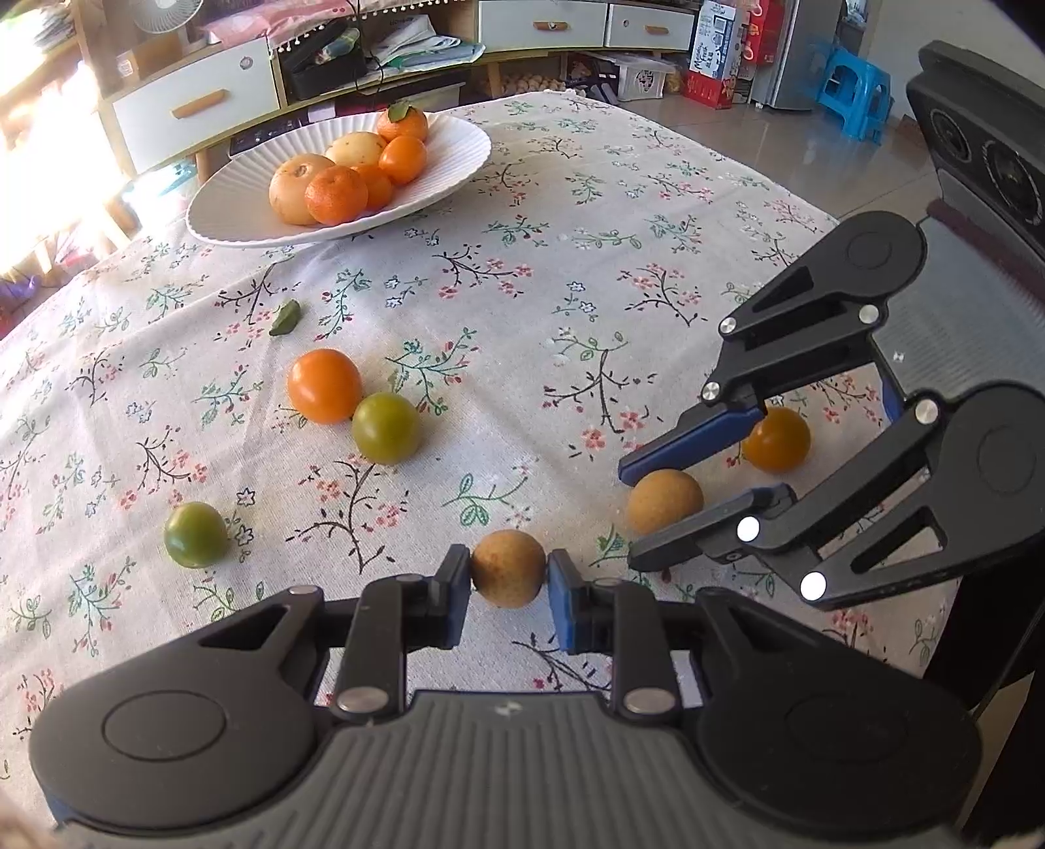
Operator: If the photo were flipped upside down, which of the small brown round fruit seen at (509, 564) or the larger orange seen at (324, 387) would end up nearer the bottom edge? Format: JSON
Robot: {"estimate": "the larger orange"}
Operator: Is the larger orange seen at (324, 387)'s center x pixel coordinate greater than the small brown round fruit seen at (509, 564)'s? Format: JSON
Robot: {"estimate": "no"}
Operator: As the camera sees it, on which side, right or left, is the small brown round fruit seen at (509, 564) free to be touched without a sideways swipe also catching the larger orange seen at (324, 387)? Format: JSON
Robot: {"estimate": "right"}
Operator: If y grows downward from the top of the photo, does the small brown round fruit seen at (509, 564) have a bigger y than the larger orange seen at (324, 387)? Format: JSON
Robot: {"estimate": "yes"}
